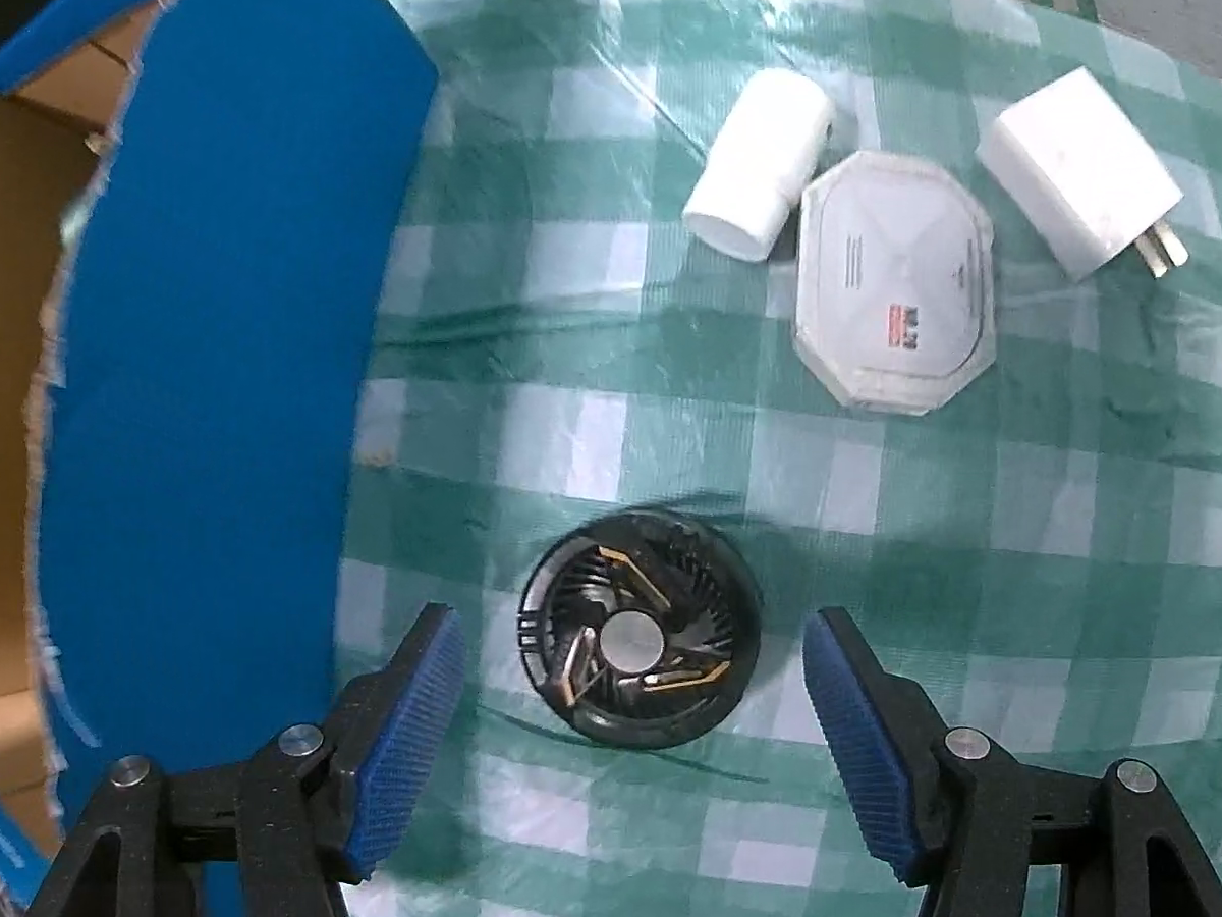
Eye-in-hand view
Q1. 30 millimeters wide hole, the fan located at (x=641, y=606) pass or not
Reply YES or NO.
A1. NO

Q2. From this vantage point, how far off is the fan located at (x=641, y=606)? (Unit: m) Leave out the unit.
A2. 0.140

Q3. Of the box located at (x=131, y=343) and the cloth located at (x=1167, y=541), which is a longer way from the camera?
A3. cloth

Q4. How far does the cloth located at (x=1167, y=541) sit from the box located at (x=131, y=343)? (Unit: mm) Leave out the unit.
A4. 274

